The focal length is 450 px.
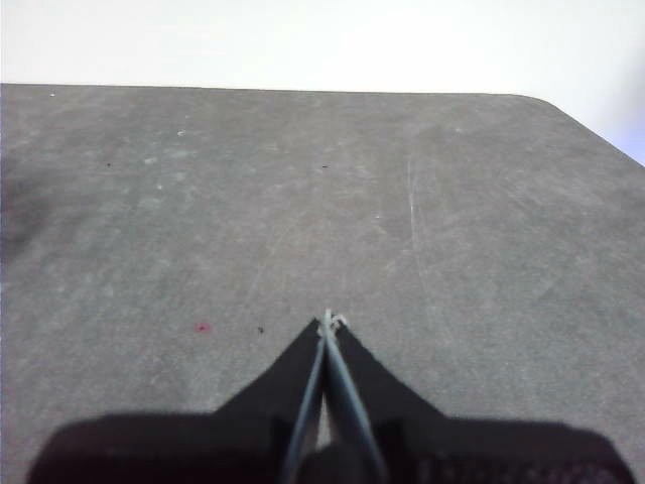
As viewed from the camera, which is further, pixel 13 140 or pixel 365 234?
pixel 13 140

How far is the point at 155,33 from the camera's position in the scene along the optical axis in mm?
658

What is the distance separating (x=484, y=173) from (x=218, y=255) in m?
0.306

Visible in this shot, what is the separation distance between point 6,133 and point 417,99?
0.556 m

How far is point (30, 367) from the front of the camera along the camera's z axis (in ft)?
0.847

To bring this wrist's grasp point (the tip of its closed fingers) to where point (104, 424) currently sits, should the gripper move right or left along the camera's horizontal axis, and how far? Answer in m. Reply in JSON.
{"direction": "left", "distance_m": 0.027}

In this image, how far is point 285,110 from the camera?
646 mm

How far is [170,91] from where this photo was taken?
69.2 cm

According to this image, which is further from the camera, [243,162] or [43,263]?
[243,162]

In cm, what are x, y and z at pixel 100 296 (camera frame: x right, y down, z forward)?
(-15.6, 3.8, 30.9)

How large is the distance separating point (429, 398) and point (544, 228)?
0.230m

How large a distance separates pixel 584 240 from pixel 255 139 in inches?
14.47

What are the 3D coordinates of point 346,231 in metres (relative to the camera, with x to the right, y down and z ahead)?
(0.013, -0.008, 0.391)

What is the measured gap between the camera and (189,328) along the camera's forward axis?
0.949 ft

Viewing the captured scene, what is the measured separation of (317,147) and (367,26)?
0.250m

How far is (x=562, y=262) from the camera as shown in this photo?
1.204ft

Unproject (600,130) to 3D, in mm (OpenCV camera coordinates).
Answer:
(464, -190, 787)

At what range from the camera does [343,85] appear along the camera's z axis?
0.721 m

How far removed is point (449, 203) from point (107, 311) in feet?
1.013

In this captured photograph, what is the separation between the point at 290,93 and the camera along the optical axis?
71.7cm

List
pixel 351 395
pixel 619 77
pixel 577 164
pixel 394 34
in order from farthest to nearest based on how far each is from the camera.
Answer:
pixel 619 77, pixel 394 34, pixel 577 164, pixel 351 395

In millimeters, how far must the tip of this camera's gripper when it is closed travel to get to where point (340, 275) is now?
206

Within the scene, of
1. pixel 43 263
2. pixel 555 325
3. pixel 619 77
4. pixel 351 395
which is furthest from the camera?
pixel 619 77

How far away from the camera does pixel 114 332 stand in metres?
0.283

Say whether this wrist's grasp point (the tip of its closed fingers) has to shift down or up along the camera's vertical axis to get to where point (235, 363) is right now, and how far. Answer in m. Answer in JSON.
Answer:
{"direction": "down", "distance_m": 0.047}

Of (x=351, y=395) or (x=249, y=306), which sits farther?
(x=249, y=306)

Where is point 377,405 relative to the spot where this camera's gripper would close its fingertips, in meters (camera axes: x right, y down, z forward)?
(0.009, 0.004, -0.051)
